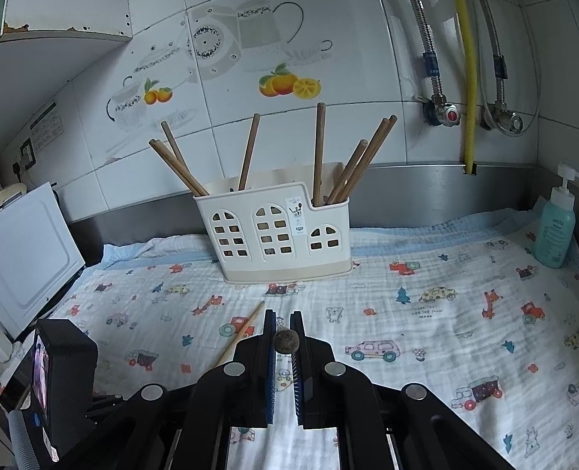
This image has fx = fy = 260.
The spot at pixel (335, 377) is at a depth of 7 centimetres.
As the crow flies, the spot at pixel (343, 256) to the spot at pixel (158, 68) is 46 centimetres.
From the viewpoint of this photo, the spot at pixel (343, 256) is 35 centimetres away.
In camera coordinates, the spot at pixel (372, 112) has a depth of 39 centimetres.
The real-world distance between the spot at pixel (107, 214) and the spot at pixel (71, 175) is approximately 17 centimetres.
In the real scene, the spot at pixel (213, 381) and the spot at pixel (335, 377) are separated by 4 centimetres, point to point.
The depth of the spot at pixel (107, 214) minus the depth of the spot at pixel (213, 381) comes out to 45 centimetres.
